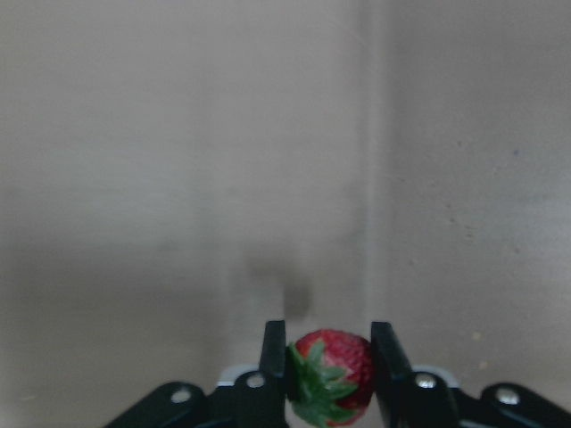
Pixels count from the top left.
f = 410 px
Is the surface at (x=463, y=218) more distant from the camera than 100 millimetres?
yes
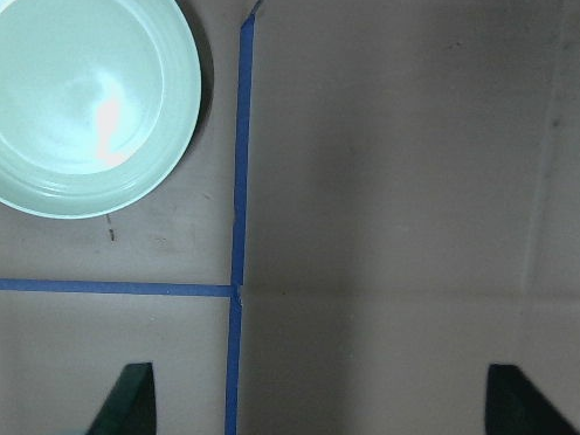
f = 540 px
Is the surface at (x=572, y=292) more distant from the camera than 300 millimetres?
yes
